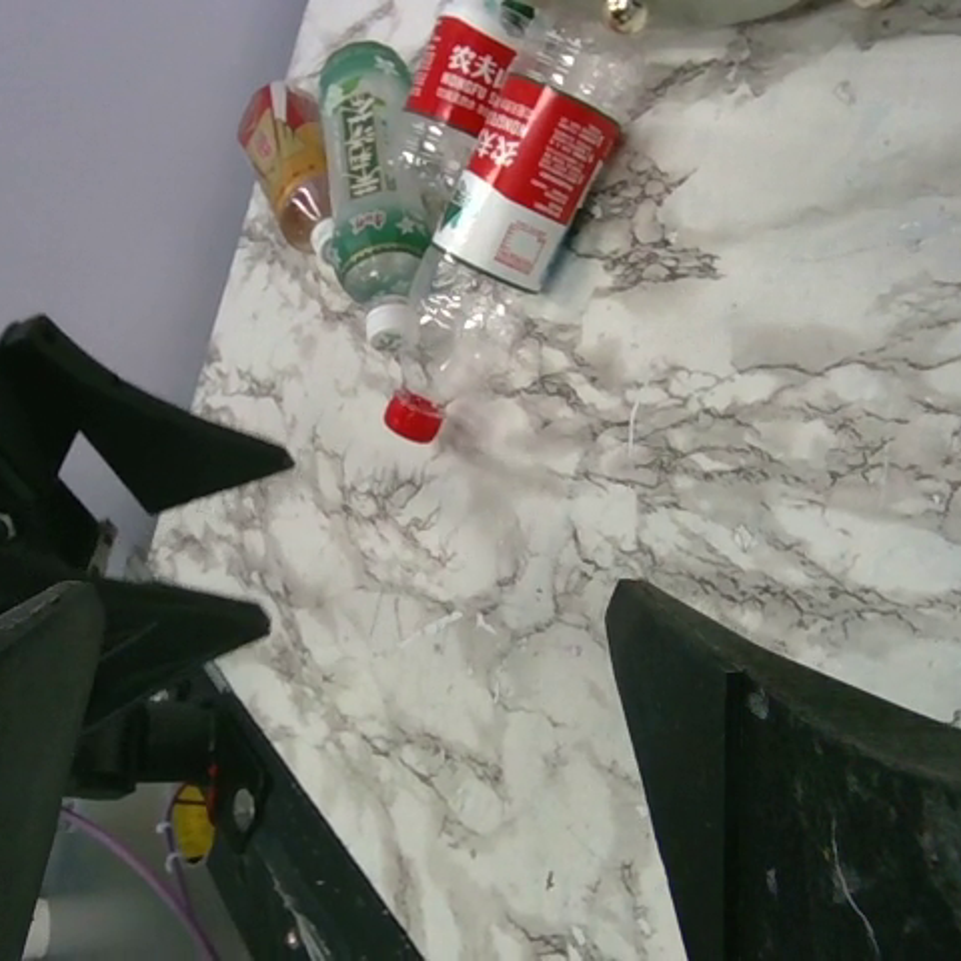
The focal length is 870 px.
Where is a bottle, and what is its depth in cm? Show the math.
Location: (573, 81)
Edge pixels: (453, 198), (557, 250)
Apparent span = sqrt((557 - 453)^2 + (250 - 198)^2) = 116 px
Physical span: about 5.8 cm
Depth = focal length * physical span / apparent span = 870 * 5.8 / 116 = 43.5 cm
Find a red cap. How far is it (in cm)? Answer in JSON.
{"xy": [415, 415], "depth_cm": 48.2}
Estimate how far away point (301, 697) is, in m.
0.60
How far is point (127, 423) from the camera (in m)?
0.36
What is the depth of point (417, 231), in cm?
52.2
